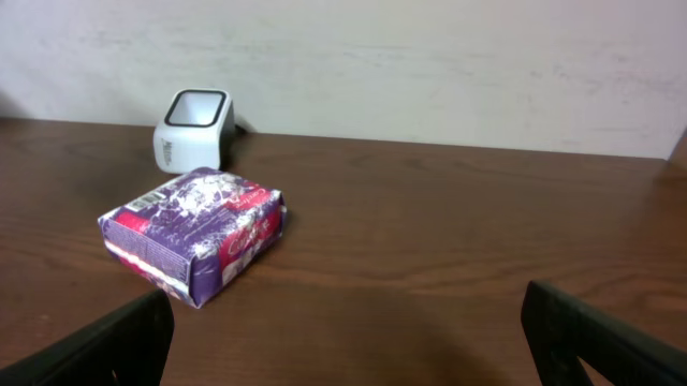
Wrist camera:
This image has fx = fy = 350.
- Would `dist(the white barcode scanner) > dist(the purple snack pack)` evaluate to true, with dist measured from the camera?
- yes
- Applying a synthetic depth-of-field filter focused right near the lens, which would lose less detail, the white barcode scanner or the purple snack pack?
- the purple snack pack
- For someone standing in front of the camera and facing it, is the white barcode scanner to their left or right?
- right
